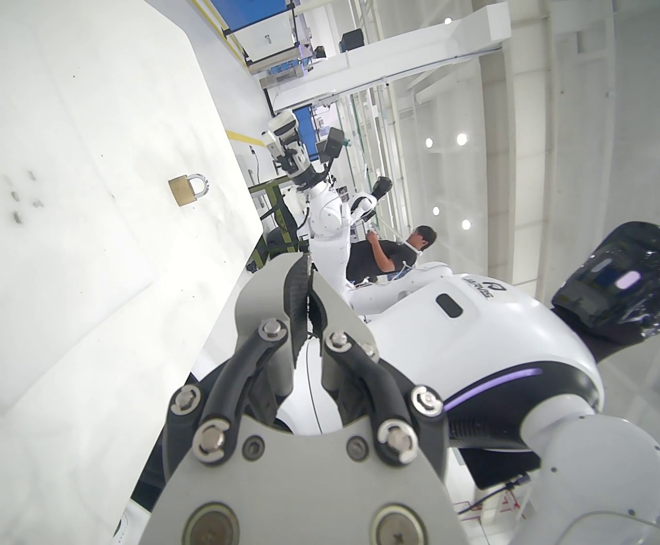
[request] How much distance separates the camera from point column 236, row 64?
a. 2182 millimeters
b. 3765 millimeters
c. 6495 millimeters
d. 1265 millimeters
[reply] b
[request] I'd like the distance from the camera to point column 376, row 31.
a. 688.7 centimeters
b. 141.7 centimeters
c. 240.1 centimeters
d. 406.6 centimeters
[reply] d
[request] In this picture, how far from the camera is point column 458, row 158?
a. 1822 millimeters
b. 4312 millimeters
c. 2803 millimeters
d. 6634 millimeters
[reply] b
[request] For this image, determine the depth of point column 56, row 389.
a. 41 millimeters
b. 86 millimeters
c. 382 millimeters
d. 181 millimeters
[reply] d
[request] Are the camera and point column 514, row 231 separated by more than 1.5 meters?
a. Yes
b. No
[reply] a
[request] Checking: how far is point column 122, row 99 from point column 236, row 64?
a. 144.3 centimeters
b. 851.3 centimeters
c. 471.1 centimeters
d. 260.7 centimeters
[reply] c
